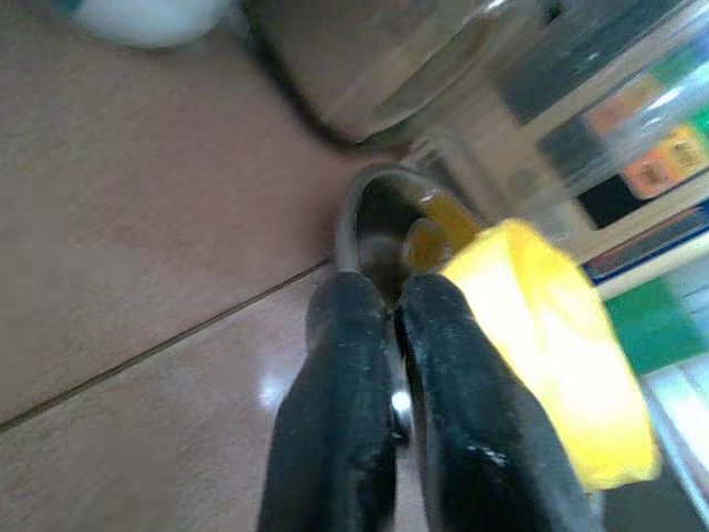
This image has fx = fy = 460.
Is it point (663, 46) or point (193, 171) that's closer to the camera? point (193, 171)
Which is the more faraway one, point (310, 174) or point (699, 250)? point (699, 250)
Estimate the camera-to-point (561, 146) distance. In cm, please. ~28.8 centimeters
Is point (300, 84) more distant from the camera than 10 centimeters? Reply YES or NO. YES
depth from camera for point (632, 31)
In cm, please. ~25.3 centimeters
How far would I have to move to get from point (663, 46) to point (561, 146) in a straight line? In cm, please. ~7.2 centimeters
